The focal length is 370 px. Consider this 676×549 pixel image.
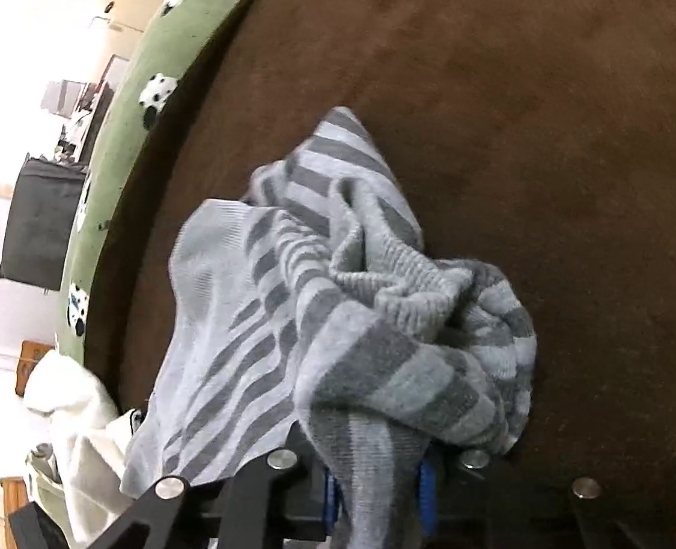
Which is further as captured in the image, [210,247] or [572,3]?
[210,247]

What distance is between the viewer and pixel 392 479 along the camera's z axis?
77 mm

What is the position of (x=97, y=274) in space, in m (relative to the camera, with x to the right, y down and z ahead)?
(-0.402, -0.005, 0.520)

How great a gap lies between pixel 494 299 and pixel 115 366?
27.76 inches

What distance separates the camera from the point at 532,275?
0.111 metres

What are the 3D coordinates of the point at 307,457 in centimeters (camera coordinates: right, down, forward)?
(-0.8, 4.4, 8.1)

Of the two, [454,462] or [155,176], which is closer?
[454,462]

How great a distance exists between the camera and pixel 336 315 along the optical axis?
88 mm

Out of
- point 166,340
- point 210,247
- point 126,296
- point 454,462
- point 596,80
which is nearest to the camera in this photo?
point 454,462

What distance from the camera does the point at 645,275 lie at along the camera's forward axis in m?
0.082

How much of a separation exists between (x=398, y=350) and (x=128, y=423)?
1.740 feet

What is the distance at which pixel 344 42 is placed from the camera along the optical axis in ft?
0.786

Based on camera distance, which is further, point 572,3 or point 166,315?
point 166,315

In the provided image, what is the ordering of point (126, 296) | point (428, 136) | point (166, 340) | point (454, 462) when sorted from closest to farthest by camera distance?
point (454, 462)
point (428, 136)
point (166, 340)
point (126, 296)

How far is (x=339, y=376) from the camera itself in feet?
0.262

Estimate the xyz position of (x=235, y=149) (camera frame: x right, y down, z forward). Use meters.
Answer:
(-0.105, -0.125, 0.348)

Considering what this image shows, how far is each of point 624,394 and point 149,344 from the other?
0.520 meters

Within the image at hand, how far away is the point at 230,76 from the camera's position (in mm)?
430

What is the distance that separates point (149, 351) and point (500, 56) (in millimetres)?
506

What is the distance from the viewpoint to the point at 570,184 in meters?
0.106

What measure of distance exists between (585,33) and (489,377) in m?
0.145

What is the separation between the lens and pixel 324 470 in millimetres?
77

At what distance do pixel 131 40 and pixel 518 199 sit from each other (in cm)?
209.6
